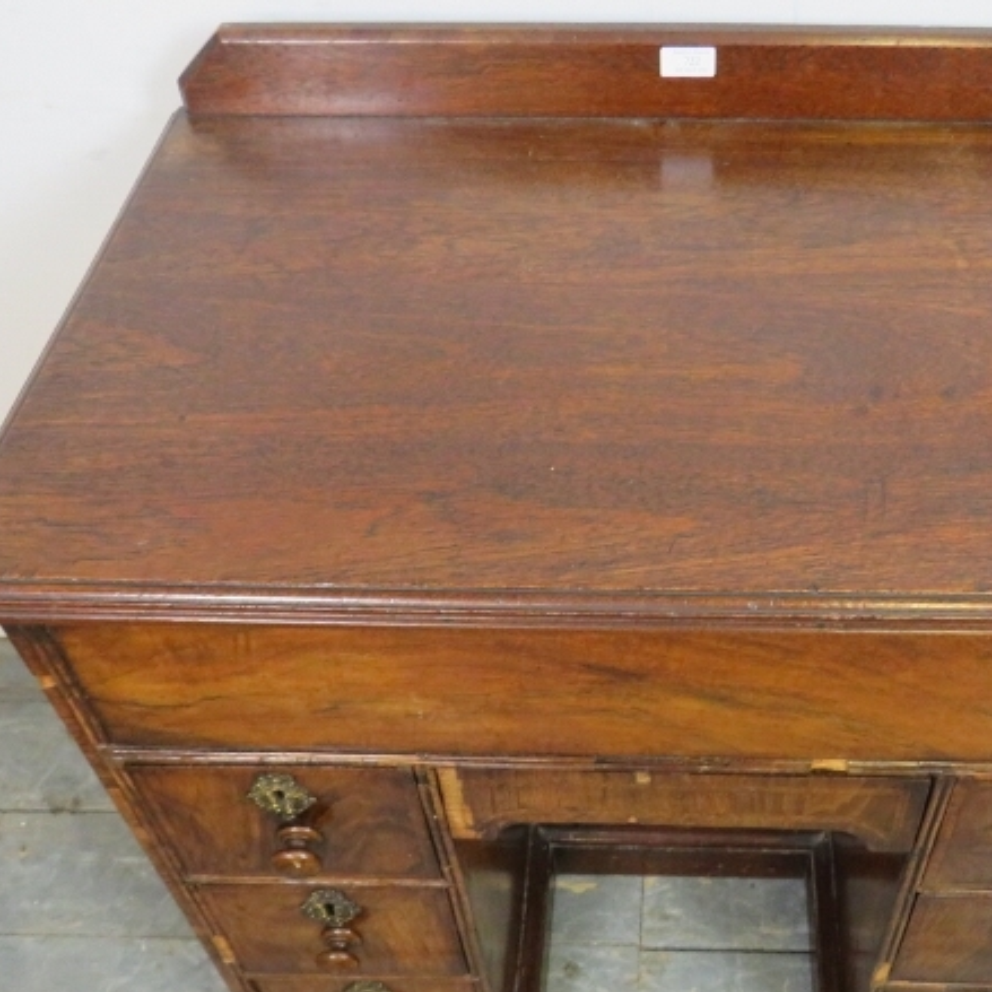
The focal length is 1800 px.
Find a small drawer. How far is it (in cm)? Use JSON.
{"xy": [688, 803], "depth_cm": 116.9}
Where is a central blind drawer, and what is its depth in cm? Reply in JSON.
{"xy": [683, 697], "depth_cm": 105.4}
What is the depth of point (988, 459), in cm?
101.9
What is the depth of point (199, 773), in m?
1.124
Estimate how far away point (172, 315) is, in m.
1.100
